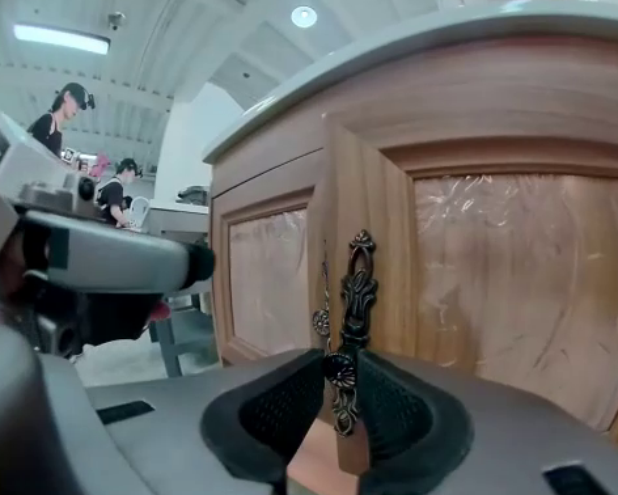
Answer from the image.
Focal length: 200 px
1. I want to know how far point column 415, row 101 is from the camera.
Roughly 0.125m.
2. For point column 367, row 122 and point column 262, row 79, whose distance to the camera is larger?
Point column 262, row 79.
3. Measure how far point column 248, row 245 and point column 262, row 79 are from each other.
Roughly 7.820m.
